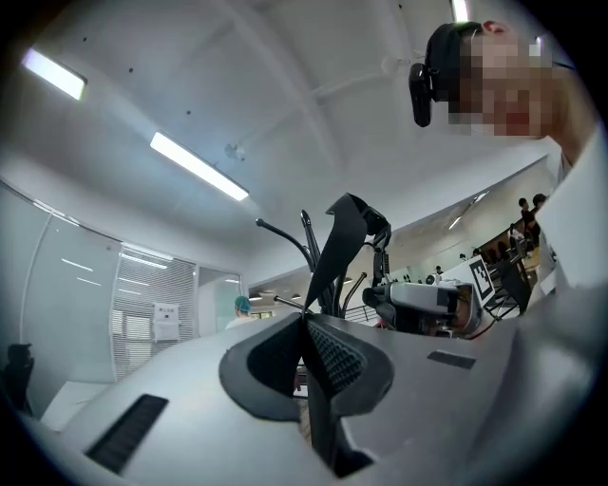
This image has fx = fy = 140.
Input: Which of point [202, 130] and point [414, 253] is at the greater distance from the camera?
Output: Point [414, 253]
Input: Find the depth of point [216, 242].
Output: 2.56 meters
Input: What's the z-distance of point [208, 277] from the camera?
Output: 2.22 meters
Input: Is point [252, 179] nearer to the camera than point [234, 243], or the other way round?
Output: Point [252, 179]
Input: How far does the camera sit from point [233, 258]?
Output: 2.79 meters
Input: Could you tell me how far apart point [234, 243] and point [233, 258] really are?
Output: 0.36 meters
